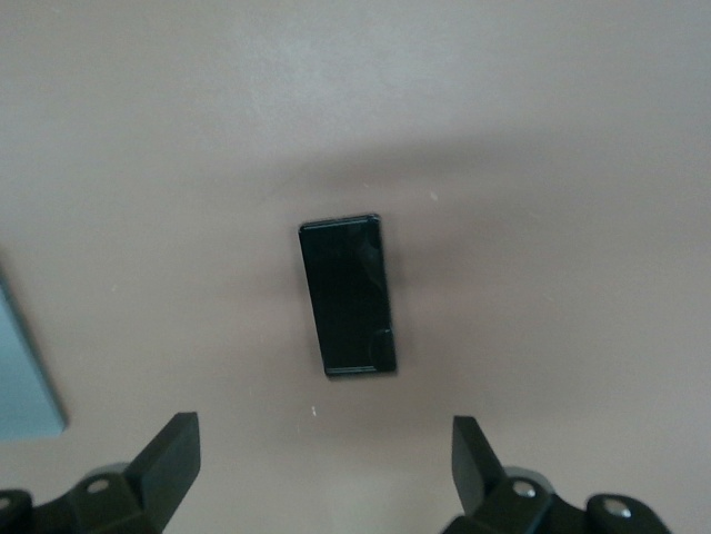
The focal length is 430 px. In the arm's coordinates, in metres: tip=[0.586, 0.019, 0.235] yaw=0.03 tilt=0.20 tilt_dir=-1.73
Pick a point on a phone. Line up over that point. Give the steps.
Phone: at (341, 249)
Where the gripper would land: (352, 255)
Gap right in the image ≈ -0.011 m
Gap up in the image ≈ 0.005 m
Image right, in the arm's axes = (cos(yaw), sin(yaw)) = (cos(0.03), sin(0.03)) = (1.000, 0.030)
Image up, in the arm's axes = (-sin(yaw), cos(yaw)) = (-0.030, 1.000)
Move = gap right * image right + gap up * image up = -0.011 * (1.000, 0.030) + 0.005 * (-0.030, 1.000) = (-0.011, 0.005) m
New position = tip + move = (0.586, 0.019) + (-0.011, 0.005) = (0.575, 0.024) m
Distance to move = sqrt((-0.011)^2 + 0.005^2) = 0.012 m
Lined up already (within 0.02 m)? 0.012 < 0.02, so yes
